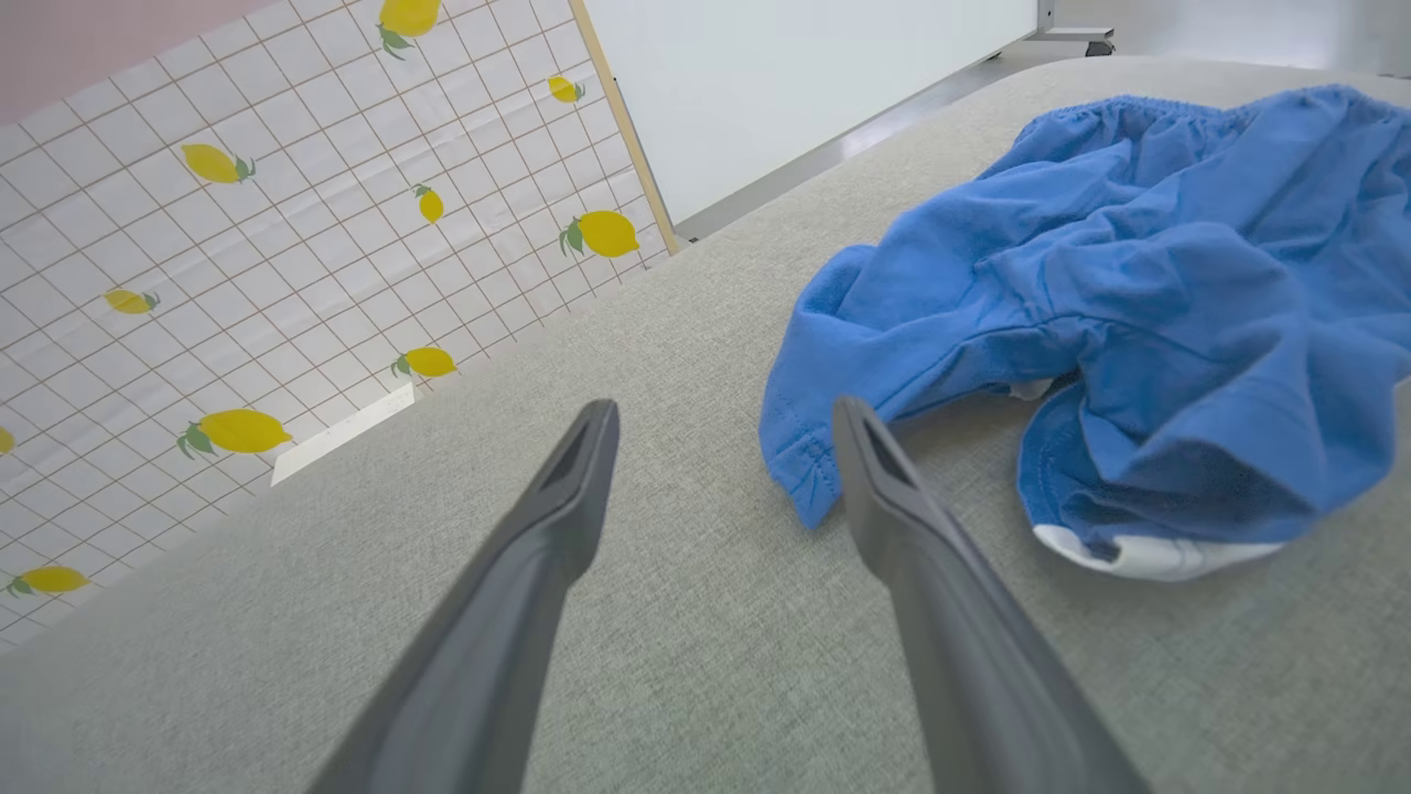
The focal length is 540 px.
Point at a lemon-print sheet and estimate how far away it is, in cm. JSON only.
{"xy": [321, 205], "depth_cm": 65.4}
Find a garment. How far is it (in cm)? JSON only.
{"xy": [1169, 257], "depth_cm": 14.1}
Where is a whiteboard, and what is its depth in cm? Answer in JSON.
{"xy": [752, 75], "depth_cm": 100.2}
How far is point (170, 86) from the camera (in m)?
0.537
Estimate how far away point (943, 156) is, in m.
0.370
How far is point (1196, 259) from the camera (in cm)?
13.7
